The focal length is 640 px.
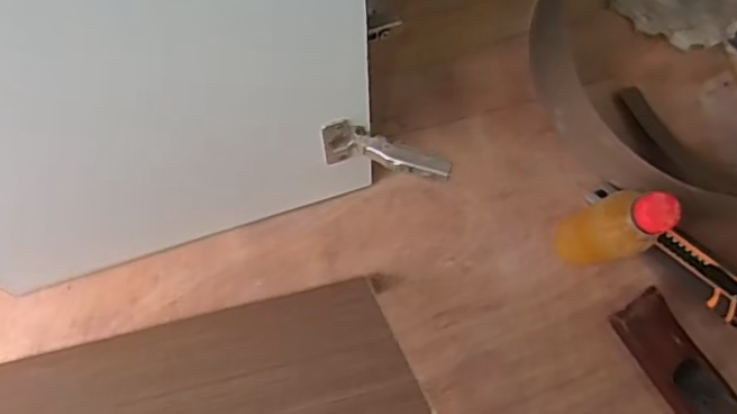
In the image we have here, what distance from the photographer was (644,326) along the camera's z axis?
587 mm

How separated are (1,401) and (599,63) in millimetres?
625

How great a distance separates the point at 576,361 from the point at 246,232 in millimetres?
345

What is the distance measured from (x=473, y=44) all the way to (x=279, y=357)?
0.39m

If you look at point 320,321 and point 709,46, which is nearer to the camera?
point 320,321

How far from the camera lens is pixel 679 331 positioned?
60.5 centimetres

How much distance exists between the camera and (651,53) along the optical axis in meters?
0.66

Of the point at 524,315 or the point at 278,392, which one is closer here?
the point at 278,392

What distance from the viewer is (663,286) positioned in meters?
0.62

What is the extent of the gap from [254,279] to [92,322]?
0.497 feet

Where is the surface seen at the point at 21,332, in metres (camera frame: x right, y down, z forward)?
(-0.315, 0.114, 0.579)

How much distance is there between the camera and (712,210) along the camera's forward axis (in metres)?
0.57

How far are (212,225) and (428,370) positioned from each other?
25.9 cm

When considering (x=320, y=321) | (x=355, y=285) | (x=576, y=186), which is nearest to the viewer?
(x=320, y=321)

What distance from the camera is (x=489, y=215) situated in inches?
24.55

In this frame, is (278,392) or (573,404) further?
(573,404)

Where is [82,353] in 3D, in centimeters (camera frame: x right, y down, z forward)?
(-25.1, 12.9, 56.0)

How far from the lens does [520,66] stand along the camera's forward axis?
67.4 centimetres

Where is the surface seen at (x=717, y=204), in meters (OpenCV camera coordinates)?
(0.309, -0.002, 0.565)

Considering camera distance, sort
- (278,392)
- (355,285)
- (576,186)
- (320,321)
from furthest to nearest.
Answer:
(576,186) > (355,285) > (320,321) > (278,392)

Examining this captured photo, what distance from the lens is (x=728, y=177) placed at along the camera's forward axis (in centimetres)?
66.7

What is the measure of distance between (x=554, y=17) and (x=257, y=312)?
15.31 inches

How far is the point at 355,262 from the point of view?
613 millimetres
